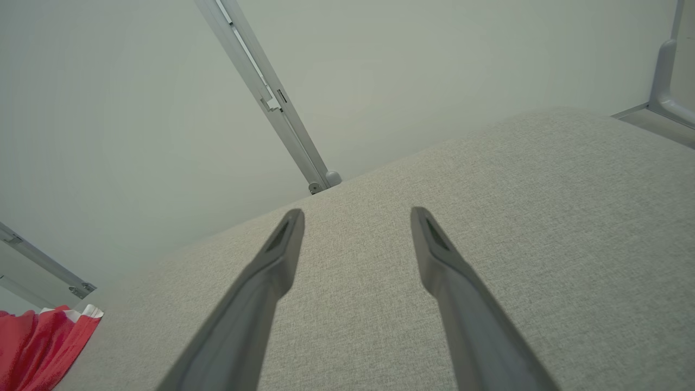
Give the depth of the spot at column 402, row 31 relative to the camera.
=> 0.597 m
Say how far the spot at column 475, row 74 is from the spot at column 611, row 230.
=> 0.553 m
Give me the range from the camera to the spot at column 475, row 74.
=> 0.654 m
